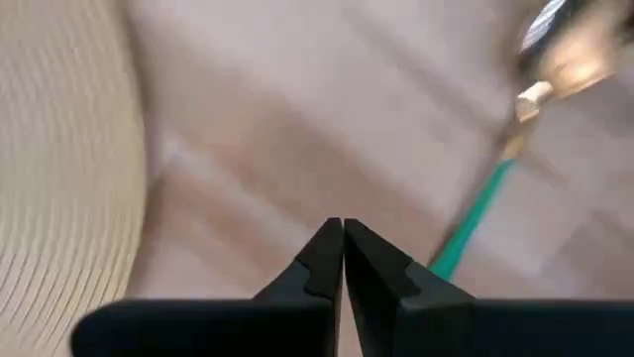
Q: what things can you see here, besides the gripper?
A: a spoon, a ribbed beige round thing, a table surface
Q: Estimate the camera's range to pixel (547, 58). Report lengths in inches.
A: Roughly 5.5 inches
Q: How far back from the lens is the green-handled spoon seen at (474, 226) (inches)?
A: Roughly 5.9 inches
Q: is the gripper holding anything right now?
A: no, nothing
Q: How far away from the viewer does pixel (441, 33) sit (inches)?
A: Roughly 5.4 inches
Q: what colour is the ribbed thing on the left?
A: it's a beige or cream colour.
